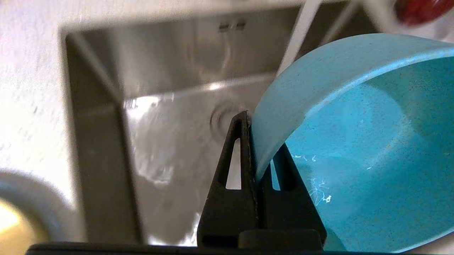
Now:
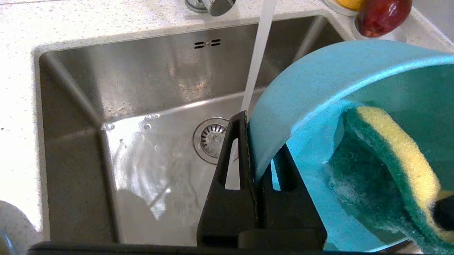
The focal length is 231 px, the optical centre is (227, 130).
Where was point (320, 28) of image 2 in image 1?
[351, 15]
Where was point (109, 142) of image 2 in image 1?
[129, 120]
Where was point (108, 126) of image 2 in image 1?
[128, 104]
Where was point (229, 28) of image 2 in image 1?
[255, 10]
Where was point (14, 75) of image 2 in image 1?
[42, 55]
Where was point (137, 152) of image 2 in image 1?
[156, 133]
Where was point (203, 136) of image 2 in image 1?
[221, 119]
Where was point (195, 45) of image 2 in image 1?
[218, 28]
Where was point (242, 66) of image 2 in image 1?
[265, 50]
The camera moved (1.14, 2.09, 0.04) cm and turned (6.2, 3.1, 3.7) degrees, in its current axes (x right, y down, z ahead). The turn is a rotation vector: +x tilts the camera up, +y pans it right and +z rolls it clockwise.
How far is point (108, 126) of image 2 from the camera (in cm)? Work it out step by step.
Same point in image 1: (128, 104)
Lens distortion: small
Corrected for the turn = (128, 104) rotated by (-6.2, -3.1, -3.7) degrees = (113, 136)
Shift in y = 136 - 126 = 10 px
Pixels from centre = 136 - 130 = 6 px
Depth = (focal length * move down - pixels from centre * move ahead) / shift = (231 * 2.09 - 6 * 0.04) / 10 = (482.79 - 0.24) / 10 = 482.55 / 10 = 48.3 cm
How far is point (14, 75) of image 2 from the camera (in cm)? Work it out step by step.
Same point in image 1: (42, 55)
Lens distortion: small
Corrected for the turn = (42, 55) rotated by (-6.2, -3.1, -3.7) degrees = (22, 92)
Shift in y = 92 - 75 = 17 px
Pixels from centre = 92 - 130 = -38 px
Depth = (focal length * move down - pixels from centre * move ahead) / shift = (231 * 2.09 - (-38) * 0.04) / 17 = (482.79 - (-1.52)) / 17 = 484.31 / 17 = 28.5 cm
